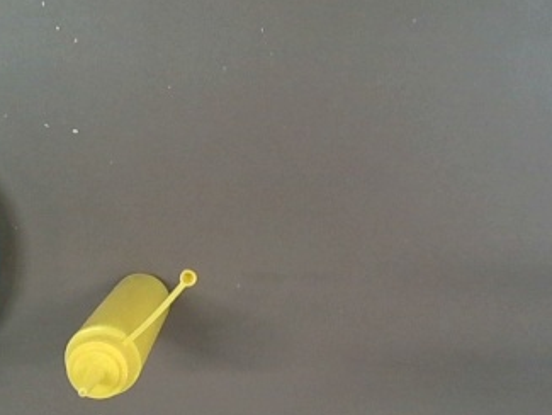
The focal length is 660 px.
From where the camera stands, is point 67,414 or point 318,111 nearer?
point 318,111

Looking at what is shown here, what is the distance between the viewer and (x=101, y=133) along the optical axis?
0.517 meters

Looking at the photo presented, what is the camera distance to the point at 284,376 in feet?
1.787

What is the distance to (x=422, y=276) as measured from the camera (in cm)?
53.2

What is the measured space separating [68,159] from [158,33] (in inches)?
4.73

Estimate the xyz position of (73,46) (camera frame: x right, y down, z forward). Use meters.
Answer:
(-0.154, -0.122, 0.508)

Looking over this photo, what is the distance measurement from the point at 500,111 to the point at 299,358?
0.825 ft

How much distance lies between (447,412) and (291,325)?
0.506 ft

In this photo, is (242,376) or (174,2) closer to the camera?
(174,2)

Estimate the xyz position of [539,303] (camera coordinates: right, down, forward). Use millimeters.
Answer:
(215, 79, 536)

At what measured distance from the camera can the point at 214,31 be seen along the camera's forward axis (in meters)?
0.506

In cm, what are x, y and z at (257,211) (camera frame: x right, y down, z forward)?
(-1.5, 0.4, 52.5)

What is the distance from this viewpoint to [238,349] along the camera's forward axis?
0.541 m

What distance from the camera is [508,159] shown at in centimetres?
52.0

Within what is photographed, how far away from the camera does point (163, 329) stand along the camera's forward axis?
53.9 cm

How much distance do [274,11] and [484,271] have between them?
0.262 metres

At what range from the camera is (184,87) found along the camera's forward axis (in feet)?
1.681

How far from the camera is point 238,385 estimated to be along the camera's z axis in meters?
0.546

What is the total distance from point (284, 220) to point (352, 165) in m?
0.068

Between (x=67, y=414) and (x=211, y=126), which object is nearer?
(x=211, y=126)

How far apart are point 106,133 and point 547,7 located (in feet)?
1.136
